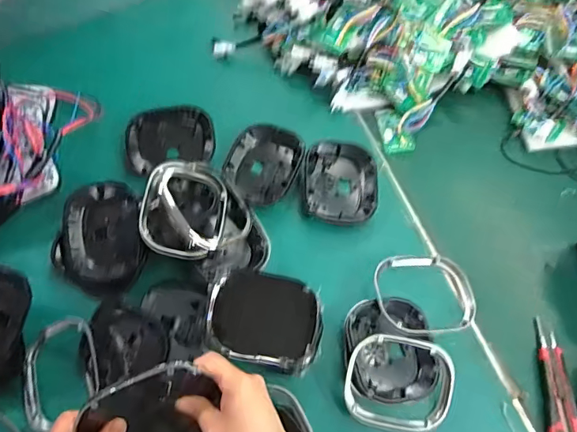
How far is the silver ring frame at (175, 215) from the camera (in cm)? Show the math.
Edge pixels: (183, 161), (183, 259)
Real size ≈ 14.6 cm
Size in the image = 259 - 161 = 98 px
Focal length ≈ 460 px
Distance from the camera = focal length · real size / size in the image = 460 · 14.6 / 98 = 68.5 cm
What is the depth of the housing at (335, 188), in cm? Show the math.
Edge pixels: (339, 141), (339, 225)
Real size ≈ 13.2 cm
Size in the image = 225 - 141 = 84 px
Distance from the camera = focal length · real size / size in the image = 460 · 13.2 / 84 = 72.3 cm
